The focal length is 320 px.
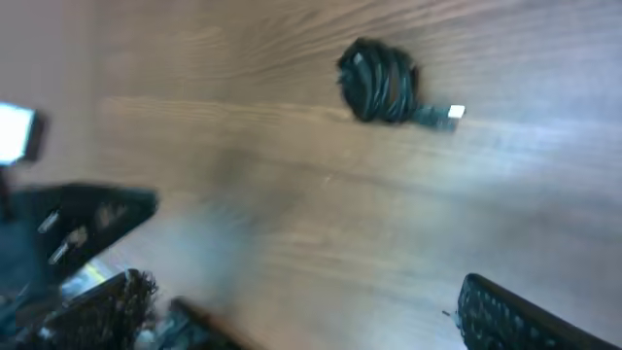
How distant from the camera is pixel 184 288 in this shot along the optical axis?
57.6 centimetres

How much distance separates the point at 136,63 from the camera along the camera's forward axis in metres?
0.670

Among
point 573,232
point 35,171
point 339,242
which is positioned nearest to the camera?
point 573,232

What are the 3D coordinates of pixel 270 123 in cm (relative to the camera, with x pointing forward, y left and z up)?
(44.1, 5.3, 6.9)

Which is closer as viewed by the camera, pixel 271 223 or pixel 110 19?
pixel 271 223

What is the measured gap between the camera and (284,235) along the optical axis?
1.412ft

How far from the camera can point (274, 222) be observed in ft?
1.443

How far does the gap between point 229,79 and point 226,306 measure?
1.185ft

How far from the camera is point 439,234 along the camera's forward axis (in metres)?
0.310

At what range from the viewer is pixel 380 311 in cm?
34.9

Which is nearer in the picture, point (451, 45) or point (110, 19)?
point (451, 45)

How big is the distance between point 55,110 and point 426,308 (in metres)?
0.864

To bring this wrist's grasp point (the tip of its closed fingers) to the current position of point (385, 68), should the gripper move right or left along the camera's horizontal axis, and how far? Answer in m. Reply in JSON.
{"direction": "right", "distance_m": 0.072}

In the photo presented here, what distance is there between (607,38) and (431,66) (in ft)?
0.421

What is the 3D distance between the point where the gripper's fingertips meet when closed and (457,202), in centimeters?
25.0

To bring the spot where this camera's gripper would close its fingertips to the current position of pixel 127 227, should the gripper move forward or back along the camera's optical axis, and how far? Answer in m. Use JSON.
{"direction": "forward", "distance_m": 0.131}

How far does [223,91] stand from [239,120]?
6.2 centimetres

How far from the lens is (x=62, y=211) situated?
0.665 feet

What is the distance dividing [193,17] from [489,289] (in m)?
0.606

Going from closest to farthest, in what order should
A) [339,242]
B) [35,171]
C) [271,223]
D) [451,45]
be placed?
[451,45], [339,242], [271,223], [35,171]

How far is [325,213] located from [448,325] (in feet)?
0.573

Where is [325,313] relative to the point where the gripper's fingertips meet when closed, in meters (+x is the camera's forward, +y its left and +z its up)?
(0.298, -0.021, -0.140)

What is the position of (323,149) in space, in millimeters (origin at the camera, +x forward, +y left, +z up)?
(389, -18, 30)

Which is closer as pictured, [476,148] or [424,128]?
[476,148]

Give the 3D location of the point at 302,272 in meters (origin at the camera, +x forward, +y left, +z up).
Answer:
(0.412, 0.007, -0.130)

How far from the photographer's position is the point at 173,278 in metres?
0.598

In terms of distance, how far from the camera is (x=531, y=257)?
0.266m
